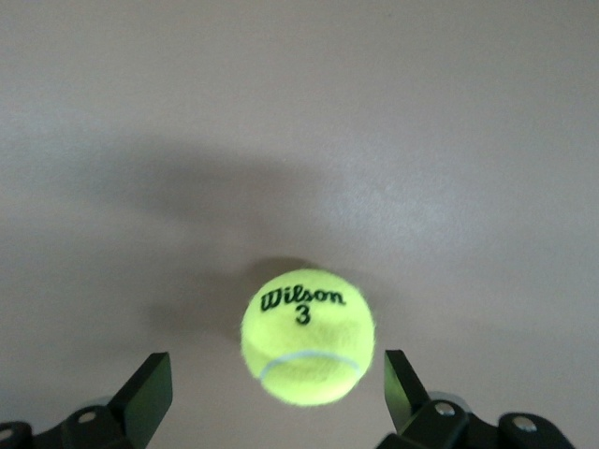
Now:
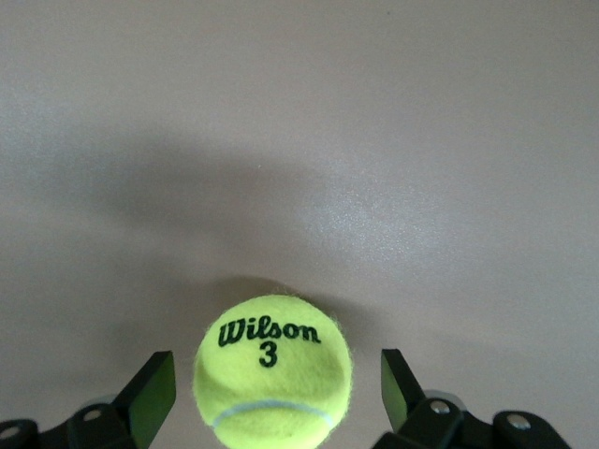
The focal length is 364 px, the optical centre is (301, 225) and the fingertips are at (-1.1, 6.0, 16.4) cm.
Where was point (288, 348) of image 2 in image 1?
[319, 309]
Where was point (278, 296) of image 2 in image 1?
[307, 270]
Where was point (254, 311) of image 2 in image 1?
[288, 281]
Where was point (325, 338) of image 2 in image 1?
[349, 300]
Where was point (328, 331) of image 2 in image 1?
[352, 295]
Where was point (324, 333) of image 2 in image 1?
[348, 297]
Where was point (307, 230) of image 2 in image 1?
[329, 213]
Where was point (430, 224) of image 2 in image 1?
[438, 202]
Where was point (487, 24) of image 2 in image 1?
[481, 16]
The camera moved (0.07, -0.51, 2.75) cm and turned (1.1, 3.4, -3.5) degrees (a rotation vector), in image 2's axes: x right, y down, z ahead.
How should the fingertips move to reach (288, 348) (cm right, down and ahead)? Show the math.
In image 1: (319, 309)
Lens distortion: small
Without the rotation = (319, 309) rotated by (-1.1, -3.4, 3.5) degrees = (292, 317)
Disparity in y = 317 - 348 = -31 px
Pixels from centre = 317 - 225 = 92 px
Depth = (focal length × move down - pixels from centre × move ahead) / disparity = (364 × (-0.51) - 92 × 2.75) / (-31) = (-185.64 - 253) / (-31) = -438.64 / (-31) = 14.1 cm
Right of the camera = (x - centre x) × depth / focal length = (288 - 301) × 14.1 / 364 = -0.5 cm
Down from the camera = (y - centre y) × depth / focal length = (348 - 225) × 14.1 / 364 = 4.8 cm
Offset = (right, down, depth) - fingertips = (-0.5, 4.8, 14.1) - (-1.1, 6.0, 16.4) = (0.6, -1.2, -2.3) cm
Would closing now pinch that exact spot? maybe
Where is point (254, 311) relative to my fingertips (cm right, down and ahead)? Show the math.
In image 1: (288, 281)
Lens distortion: small
Without the rotation = (288, 281) rotated by (-1.1, -3.4, 3.5) degrees = (263, 287)
Disparity in y = 287 - 311 = -24 px
Pixels from centre = 287 - 225 = 62 px
Depth = (focal length × move down - pixels from centre × move ahead) / disparity = (364 × (-0.51) - 62 × 2.75) / (-24) = (-185.64 - 170.5) / (-24) = -356.14 / (-24) = 14.8 cm
Right of the camera = (x - centre x) × depth / focal length = (254 - 301) × 14.8 / 364 = -1.9 cm
Down from the camera = (y - centre y) × depth / focal length = (311 - 225) × 14.8 / 364 = 3.5 cm
Offset = (right, down, depth) - fingertips = (-1.9, 3.5, 14.8) - (-1.1, 6.0, 16.4) = (-0.8, -2.5, -1.6) cm
Would closing now pinch that exact spot? no
